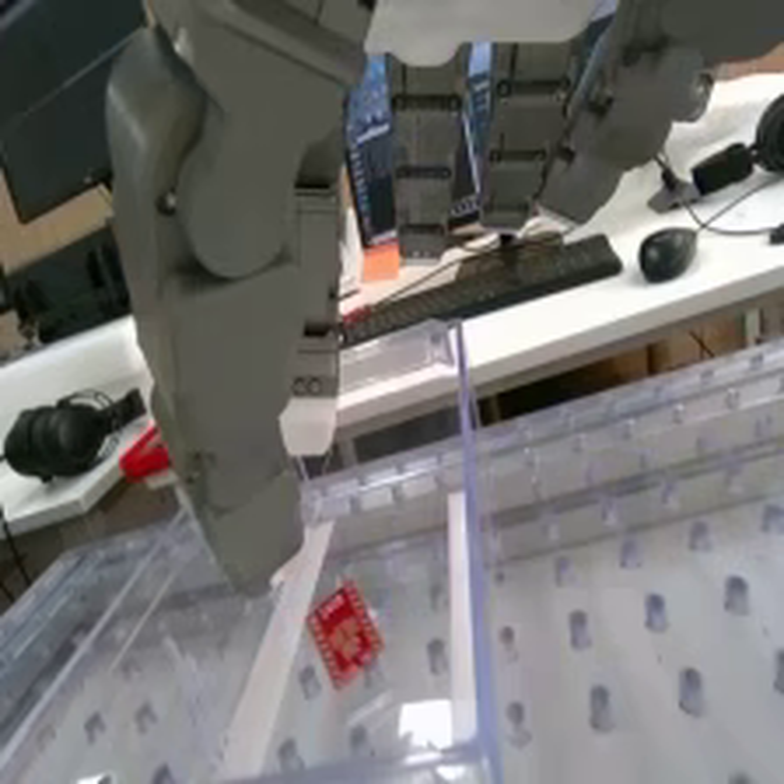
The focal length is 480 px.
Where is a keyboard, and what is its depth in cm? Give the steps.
Pixel: (523, 274)
Endpoints: (352, 319), (612, 248)
Span in the image = sqrt((612 - 352)**2 + (319 - 248)**2) = 270 px
Actual span ~ 45.3 cm
Depth = focal length * actual span / span in the image = 480 * 45.3 / 270 = 80.5 cm
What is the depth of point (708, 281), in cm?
53.6
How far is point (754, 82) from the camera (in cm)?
87.3
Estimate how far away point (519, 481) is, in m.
0.240
